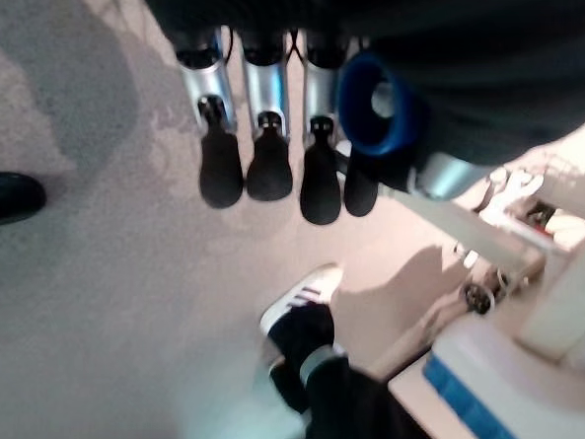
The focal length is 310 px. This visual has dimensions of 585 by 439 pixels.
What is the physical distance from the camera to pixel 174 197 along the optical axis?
1.772ft

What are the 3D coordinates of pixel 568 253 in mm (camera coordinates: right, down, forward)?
(263, 32, 280)

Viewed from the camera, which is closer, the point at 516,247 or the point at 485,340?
the point at 485,340

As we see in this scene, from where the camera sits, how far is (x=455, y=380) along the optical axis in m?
0.315

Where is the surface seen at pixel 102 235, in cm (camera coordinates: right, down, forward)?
(-30.4, 2.6, 50.1)

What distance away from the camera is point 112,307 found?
569mm

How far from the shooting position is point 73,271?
501 millimetres

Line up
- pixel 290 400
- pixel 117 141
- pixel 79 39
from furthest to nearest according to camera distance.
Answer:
1. pixel 290 400
2. pixel 117 141
3. pixel 79 39

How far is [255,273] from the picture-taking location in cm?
73.2

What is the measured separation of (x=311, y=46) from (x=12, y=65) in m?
0.420

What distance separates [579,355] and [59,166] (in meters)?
0.619

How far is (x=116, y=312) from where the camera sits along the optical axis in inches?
22.77

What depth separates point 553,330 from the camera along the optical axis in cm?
26.4

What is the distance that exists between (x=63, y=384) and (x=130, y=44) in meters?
0.610

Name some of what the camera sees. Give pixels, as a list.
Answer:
- blue grip [379, 103]

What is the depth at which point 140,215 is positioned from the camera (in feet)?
1.712

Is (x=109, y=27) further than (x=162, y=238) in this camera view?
No

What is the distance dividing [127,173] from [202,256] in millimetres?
220
